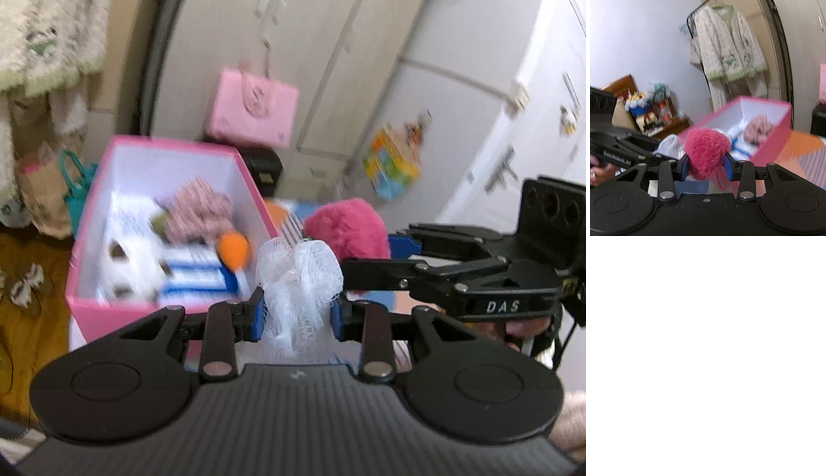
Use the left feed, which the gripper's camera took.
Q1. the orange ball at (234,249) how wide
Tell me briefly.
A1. Just about 4.2 cm.

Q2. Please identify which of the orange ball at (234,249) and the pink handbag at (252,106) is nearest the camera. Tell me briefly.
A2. The orange ball, I think.

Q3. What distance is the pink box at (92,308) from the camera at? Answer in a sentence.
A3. Its depth is about 14.6 cm.

